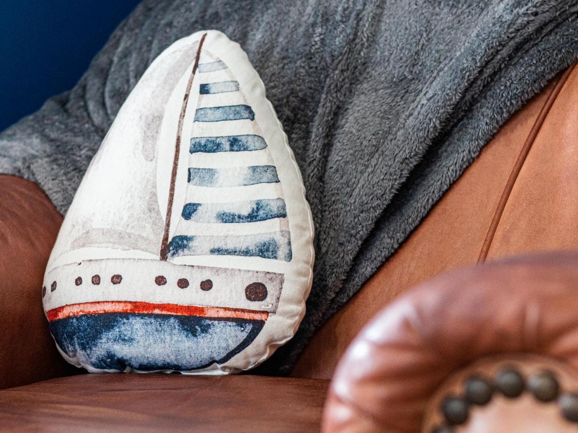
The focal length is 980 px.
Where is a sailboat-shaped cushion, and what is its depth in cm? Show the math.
Location: (184, 227)
Opposite edges: (145, 369), (232, 43)
Apparent span = √((232 − 145)² + (369 − 43)²) = 337 px
True span ≈ 36.0 cm
Depth = focal length × true span / apparent span = 980 × 36.0 / 337 = 104.7 cm
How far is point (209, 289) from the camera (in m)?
1.009
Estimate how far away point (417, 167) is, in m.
1.049
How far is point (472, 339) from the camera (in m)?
0.634
